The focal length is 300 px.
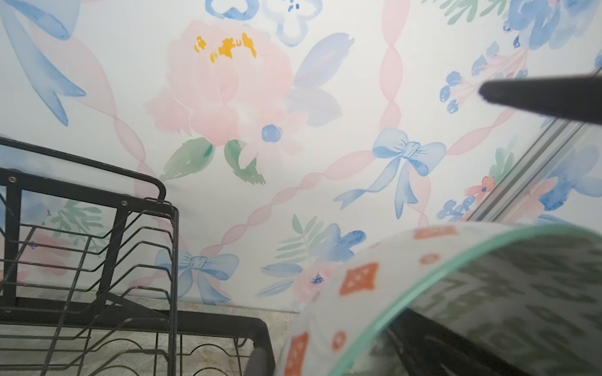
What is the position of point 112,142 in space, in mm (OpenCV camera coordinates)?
(-248, -55, 372)

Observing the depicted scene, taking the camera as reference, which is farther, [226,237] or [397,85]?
[226,237]

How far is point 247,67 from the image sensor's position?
14.95 inches

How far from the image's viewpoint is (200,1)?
330 mm

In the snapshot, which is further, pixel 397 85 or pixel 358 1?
pixel 397 85

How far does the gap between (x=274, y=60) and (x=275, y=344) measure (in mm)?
462

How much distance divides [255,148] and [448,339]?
371 mm

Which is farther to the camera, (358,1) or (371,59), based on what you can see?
(371,59)

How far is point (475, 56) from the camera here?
0.469 meters

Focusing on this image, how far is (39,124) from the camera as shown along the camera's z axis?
335 millimetres

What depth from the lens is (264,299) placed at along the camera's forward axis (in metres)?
0.611

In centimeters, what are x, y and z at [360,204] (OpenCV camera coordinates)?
(10.6, 3.0, 55.7)

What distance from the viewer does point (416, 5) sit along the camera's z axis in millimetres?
408

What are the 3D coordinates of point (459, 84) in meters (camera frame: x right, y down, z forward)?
(0.243, -0.149, 0.486)

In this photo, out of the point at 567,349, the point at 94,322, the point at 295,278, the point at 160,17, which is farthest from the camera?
the point at 295,278

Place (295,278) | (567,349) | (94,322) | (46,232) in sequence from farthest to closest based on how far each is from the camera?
(295,278) > (46,232) > (94,322) > (567,349)

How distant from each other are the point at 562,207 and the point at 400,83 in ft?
1.208

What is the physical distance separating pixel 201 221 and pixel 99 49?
10.17 inches

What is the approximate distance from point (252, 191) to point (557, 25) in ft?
1.676

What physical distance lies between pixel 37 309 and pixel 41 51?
285 mm

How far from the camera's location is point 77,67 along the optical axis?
32.1 cm

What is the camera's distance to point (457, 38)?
448 millimetres

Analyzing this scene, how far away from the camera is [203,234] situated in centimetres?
48.8
